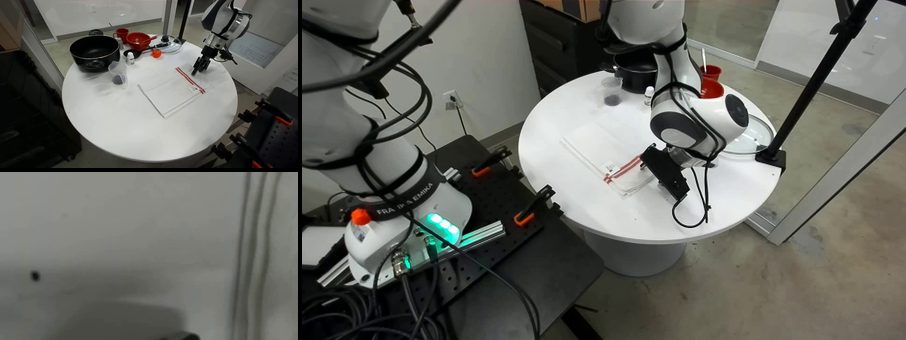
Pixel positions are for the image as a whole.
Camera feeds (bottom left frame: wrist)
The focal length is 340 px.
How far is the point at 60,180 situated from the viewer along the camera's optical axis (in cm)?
11.2

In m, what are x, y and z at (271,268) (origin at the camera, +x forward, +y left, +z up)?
(0.148, -0.054, -0.005)

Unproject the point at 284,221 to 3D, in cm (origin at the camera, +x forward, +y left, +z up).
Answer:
(14.7, -5.9, 1.5)

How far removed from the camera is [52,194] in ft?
0.367

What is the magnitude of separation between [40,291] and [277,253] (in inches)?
3.86

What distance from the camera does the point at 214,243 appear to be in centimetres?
13.6

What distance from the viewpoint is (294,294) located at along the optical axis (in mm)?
156

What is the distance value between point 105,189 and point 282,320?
101 millimetres

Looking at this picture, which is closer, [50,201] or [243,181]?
[50,201]

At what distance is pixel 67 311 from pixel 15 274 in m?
0.020

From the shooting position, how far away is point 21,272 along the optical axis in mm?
113

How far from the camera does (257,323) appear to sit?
151 millimetres

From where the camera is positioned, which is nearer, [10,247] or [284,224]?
[10,247]

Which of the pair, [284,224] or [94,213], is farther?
[284,224]

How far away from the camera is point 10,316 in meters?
0.114

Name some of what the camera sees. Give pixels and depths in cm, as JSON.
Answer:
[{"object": "white tabletop", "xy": [74, 219], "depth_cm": 11.6}]

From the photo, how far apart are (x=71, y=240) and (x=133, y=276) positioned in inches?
0.99

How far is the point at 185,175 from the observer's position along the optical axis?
126 millimetres
